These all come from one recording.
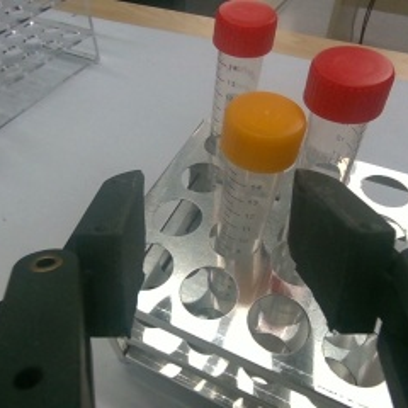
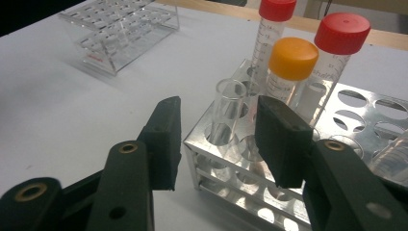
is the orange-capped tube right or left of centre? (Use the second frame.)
right

